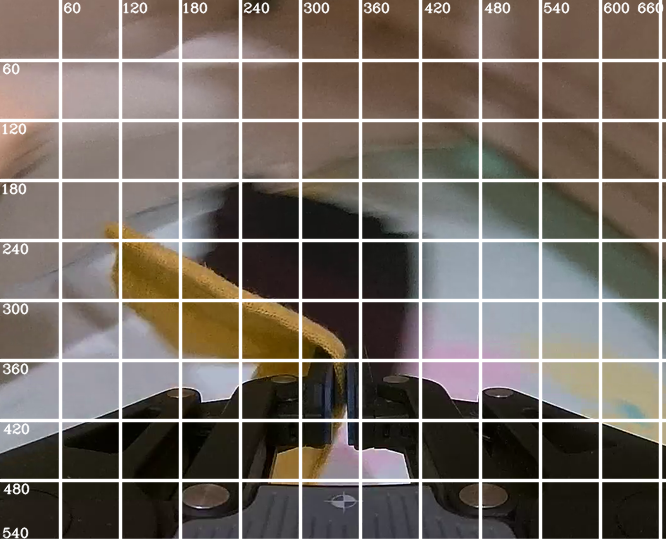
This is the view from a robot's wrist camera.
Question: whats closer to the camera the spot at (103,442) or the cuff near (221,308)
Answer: The spot at (103,442)

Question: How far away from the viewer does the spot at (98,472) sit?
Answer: 64 millimeters

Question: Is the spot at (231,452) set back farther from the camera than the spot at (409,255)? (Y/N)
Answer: N

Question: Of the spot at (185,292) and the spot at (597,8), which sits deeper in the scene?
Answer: The spot at (597,8)

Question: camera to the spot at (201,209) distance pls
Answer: 435 millimeters

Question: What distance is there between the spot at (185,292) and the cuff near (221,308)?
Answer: 15 millimeters

